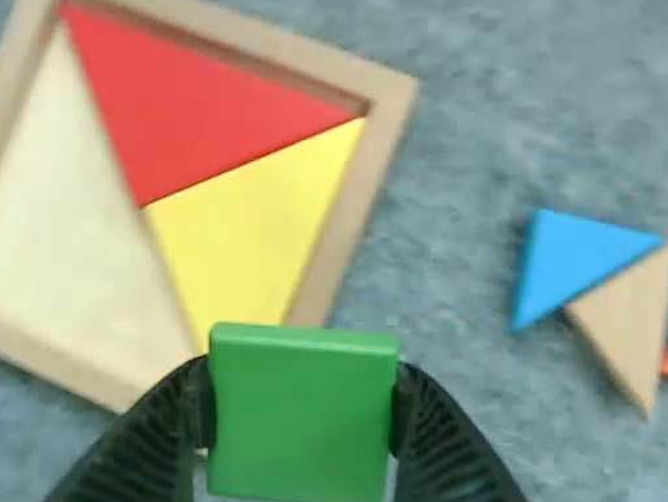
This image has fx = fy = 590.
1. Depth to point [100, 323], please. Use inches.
6.8
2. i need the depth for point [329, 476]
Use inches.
4.4
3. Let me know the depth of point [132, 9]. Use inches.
6.9
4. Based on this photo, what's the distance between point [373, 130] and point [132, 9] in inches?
3.2
